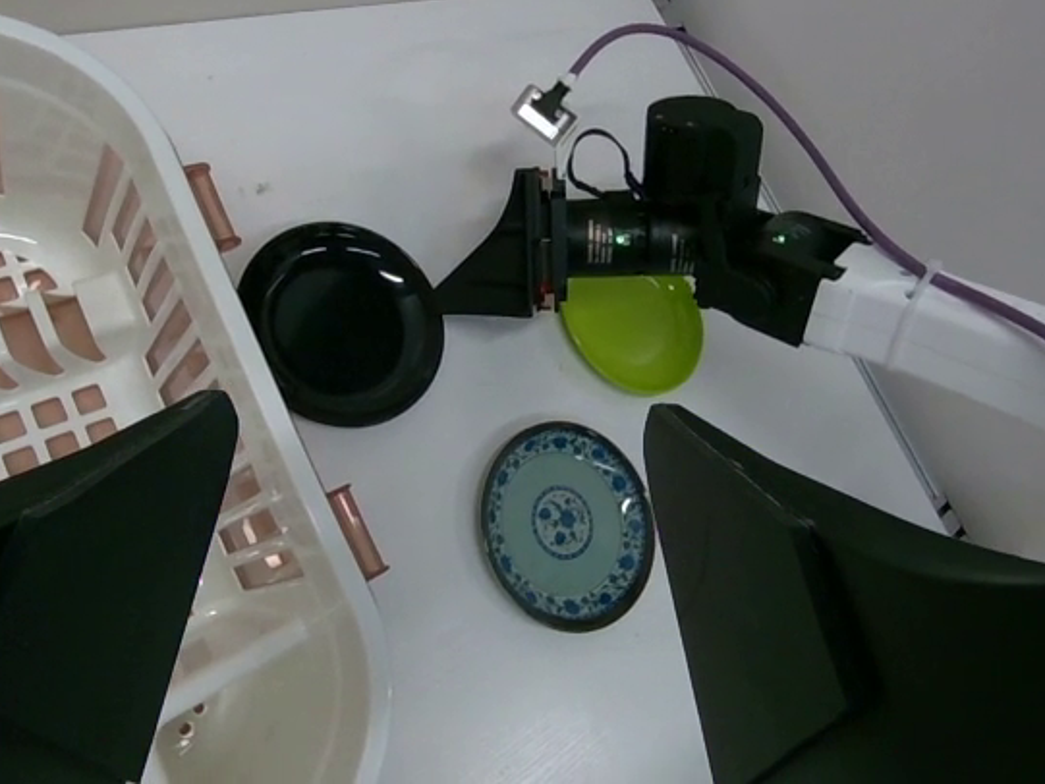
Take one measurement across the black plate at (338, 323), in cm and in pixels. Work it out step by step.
Real span ≈ 14.9 cm
Edge pixels: (306, 224), (390, 419)
Span in the image = √((390 - 306)² + (419 - 224)²) = 212 px
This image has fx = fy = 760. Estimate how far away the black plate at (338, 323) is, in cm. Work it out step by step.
Distance from the camera = focal length × real span / span in the image = 760 × 14.9 / 212 = 53.4 cm
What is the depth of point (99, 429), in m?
0.441
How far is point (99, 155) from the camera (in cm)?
38.4
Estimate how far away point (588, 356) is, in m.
0.621
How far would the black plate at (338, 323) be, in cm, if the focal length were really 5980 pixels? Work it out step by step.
Distance from the camera = focal length × real span / span in the image = 5980 × 14.9 / 212 = 420.3 cm
